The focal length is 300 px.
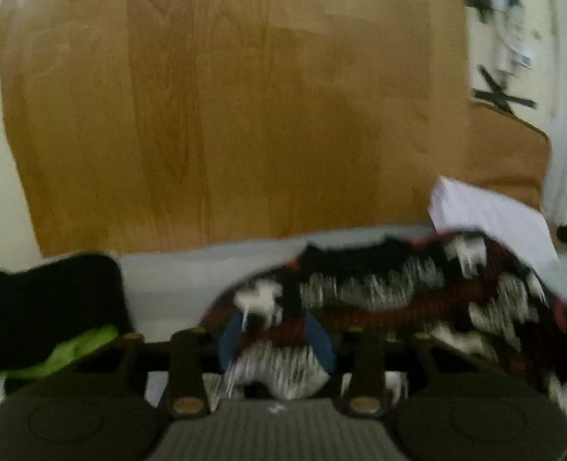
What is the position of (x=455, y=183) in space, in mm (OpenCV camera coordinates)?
(284, -81, 439)

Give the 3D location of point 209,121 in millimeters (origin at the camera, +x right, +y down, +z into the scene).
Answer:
(-104, -157, 405)

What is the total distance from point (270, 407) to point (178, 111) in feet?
1.370

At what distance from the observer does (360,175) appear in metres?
0.479

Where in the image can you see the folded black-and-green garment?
(56,312)

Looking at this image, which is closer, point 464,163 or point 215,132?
point 215,132

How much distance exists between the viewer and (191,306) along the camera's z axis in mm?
298

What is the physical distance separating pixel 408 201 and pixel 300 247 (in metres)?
0.236

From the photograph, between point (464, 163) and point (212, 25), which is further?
point (464, 163)

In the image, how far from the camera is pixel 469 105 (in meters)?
0.445

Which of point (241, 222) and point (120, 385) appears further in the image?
point (241, 222)

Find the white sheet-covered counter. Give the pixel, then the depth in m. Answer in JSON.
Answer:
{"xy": [173, 271], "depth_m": 0.355}

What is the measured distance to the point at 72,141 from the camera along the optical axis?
36.7 centimetres

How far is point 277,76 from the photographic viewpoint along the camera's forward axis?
392mm

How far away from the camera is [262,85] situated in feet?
1.296

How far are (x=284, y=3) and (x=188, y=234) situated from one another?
0.388 m

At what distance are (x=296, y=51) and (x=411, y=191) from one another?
0.306 meters

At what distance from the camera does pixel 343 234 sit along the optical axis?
1.526ft

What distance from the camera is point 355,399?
0.197ft
